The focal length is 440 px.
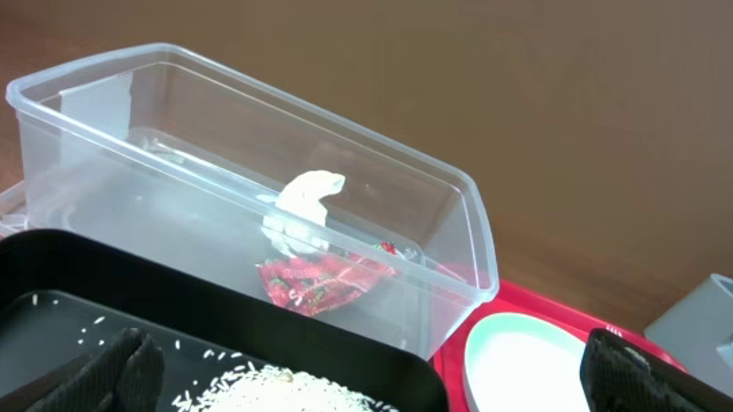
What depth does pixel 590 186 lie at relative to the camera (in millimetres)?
612

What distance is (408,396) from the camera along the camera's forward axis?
0.952 ft

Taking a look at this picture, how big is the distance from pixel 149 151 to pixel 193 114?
0.172ft

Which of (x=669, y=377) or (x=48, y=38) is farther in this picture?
(x=48, y=38)

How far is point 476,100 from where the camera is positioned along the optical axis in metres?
0.569

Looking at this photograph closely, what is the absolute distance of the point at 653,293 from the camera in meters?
0.631

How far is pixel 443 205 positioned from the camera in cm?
42.3

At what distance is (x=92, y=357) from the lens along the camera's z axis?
0.257 ft

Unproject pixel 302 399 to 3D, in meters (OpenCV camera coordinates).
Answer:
(-0.039, 0.119, 0.273)

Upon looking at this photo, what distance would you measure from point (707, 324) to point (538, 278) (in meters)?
0.172

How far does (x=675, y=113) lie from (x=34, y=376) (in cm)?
68.7

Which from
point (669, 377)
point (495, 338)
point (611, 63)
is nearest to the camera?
point (669, 377)

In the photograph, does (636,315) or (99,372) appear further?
(636,315)

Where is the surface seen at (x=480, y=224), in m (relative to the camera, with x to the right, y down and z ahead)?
(0.087, 0.014, 0.335)

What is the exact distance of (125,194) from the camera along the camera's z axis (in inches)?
10.42

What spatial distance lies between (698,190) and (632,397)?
670 millimetres

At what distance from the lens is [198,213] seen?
262 mm

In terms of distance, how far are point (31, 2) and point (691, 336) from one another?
88.1cm

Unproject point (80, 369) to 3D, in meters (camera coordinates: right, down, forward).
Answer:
(-0.048, 0.027, 0.074)

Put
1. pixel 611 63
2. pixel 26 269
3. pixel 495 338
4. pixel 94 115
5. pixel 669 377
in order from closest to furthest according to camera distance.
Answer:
pixel 669 377, pixel 26 269, pixel 94 115, pixel 495 338, pixel 611 63

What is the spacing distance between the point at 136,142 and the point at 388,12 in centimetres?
32.2

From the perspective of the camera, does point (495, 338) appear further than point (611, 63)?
No

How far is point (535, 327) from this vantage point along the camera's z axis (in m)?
0.410
